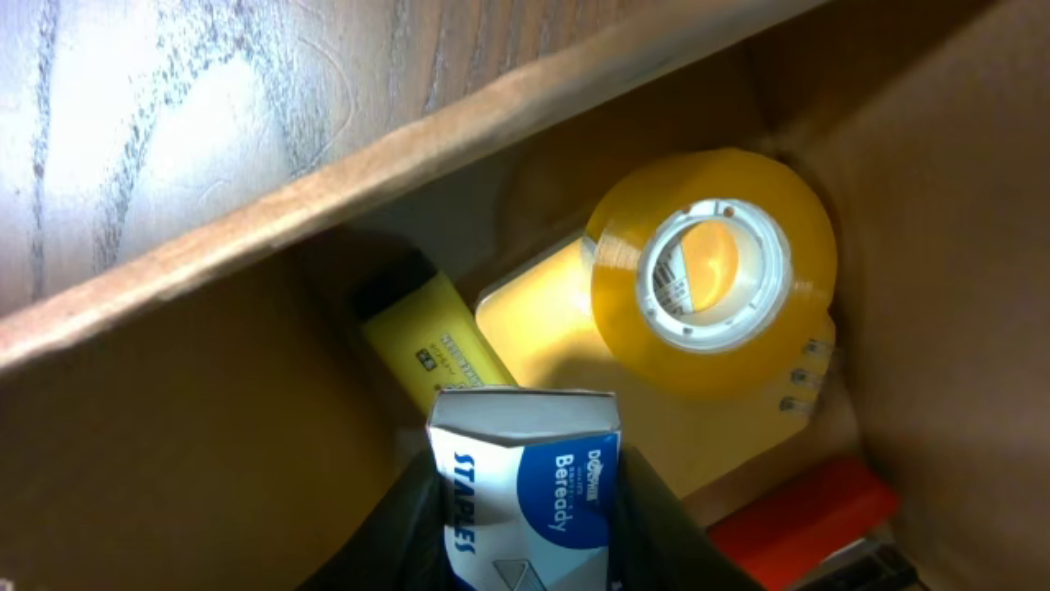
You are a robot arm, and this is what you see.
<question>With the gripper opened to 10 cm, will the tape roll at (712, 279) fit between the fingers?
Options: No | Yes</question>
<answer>Yes</answer>
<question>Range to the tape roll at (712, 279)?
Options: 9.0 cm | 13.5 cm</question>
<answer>13.5 cm</answer>
